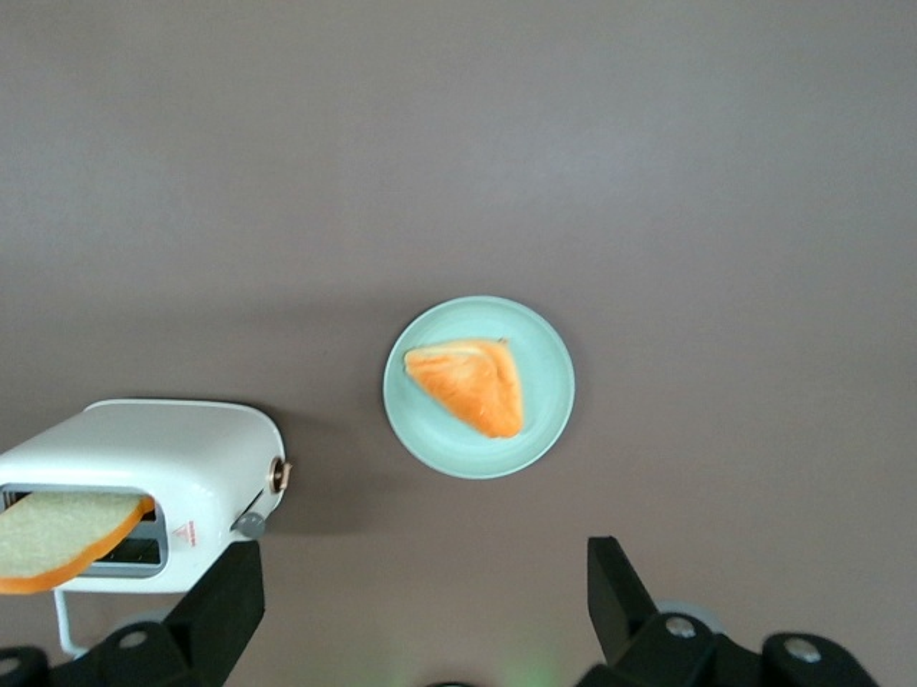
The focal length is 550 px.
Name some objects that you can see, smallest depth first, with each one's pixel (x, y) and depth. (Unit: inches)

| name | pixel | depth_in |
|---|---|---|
| bread slice | [47, 538] | 16.8 |
| white toaster | [214, 473] | 19.0 |
| bread slice | [477, 381] | 22.1 |
| light green plate | [446, 445] | 24.0 |

